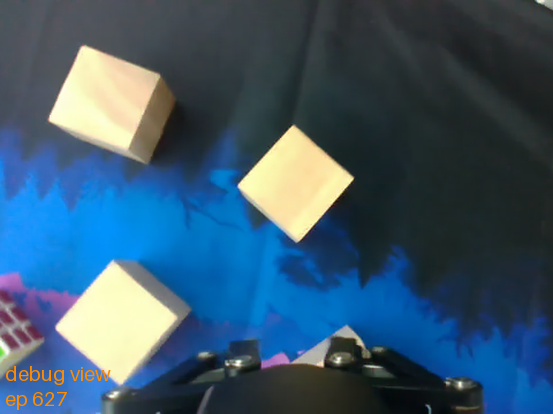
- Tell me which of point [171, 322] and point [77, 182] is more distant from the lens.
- Point [77, 182].
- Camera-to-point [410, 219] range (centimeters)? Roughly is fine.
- ~42 centimetres.
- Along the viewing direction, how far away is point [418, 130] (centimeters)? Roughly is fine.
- ~42 centimetres.
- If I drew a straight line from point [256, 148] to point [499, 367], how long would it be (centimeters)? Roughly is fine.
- ~26 centimetres.
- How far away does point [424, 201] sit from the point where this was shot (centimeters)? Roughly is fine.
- ~42 centimetres.
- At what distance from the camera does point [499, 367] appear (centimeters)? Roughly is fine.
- ~40 centimetres.
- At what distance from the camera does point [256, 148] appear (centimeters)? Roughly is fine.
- ~42 centimetres.
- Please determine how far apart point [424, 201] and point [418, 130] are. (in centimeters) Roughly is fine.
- ~6 centimetres.
